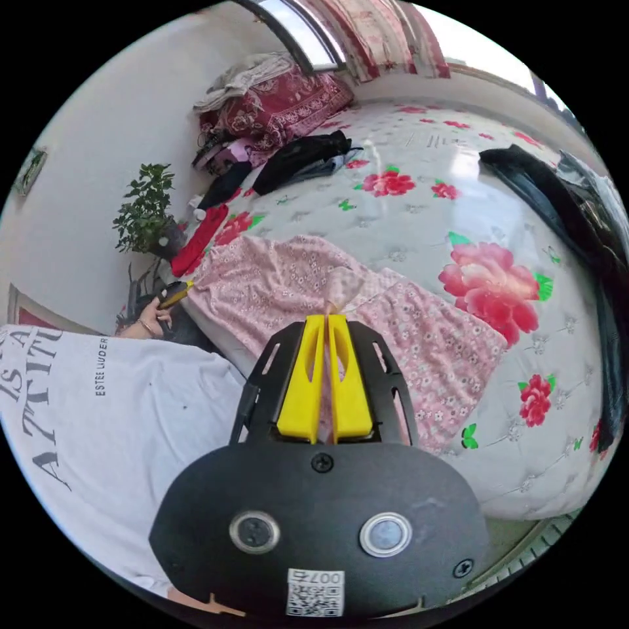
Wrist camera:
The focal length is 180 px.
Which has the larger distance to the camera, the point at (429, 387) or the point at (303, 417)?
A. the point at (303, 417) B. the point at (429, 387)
B.
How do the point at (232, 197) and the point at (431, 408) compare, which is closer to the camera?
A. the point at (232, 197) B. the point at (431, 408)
B.
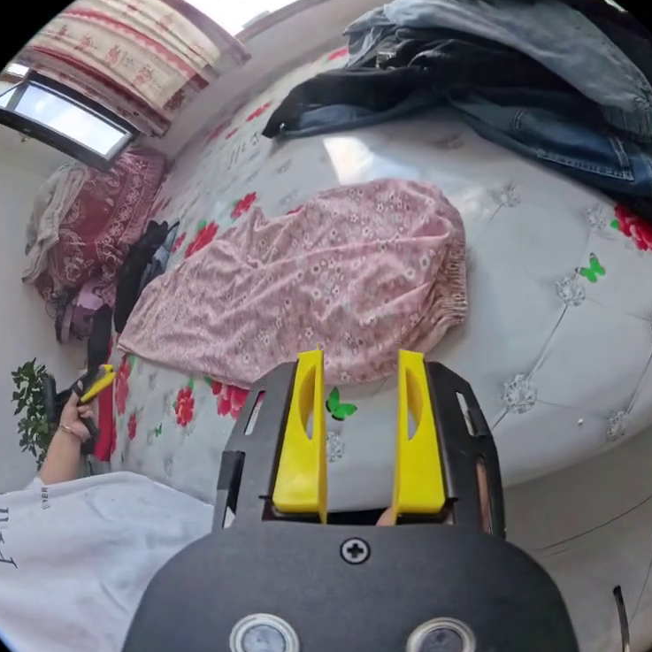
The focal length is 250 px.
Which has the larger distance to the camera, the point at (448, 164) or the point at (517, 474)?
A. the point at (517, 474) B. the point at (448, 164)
B.
